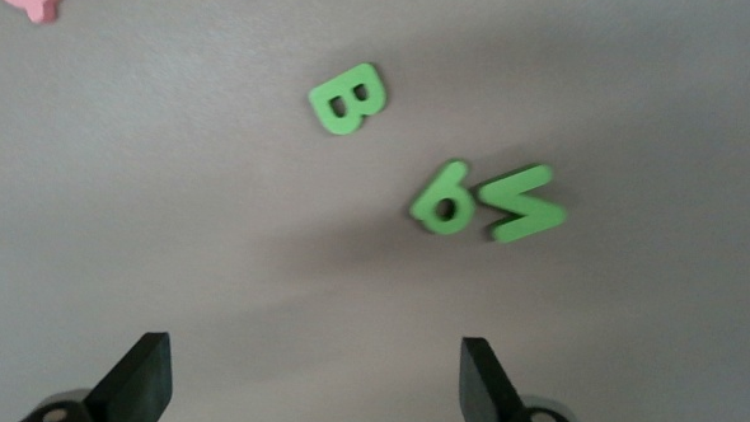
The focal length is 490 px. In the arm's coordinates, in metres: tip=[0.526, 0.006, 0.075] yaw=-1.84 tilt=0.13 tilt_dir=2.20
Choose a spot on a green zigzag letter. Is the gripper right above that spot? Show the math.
Green zigzag letter: pixel (534, 214)
Where the gripper would land: (339, 268)
Error right in the picture ≈ 0.090 m
Error up in the picture ≈ 0.030 m
Picture right, in the arm's axes = (cos(yaw), sin(yaw)) = (cos(-1.84), sin(-1.84)) = (-0.266, -0.964)
Picture up, in the arm's axes = (-sin(yaw), cos(yaw)) = (0.964, -0.266)
Move = error right · picture right + error up · picture up = 0.090 · (-0.266, -0.964) + 0.030 · (0.964, -0.266) = (0.005, -0.095) m
New position = tip + move = (0.526, 0.006) + (0.005, -0.095) = (0.531, -0.089) m
Length of the move = √(0.005² + (-0.095)²) = 0.095 m
Lined up (within 0.02 m)? 0.095 ≥ 0.02, so no
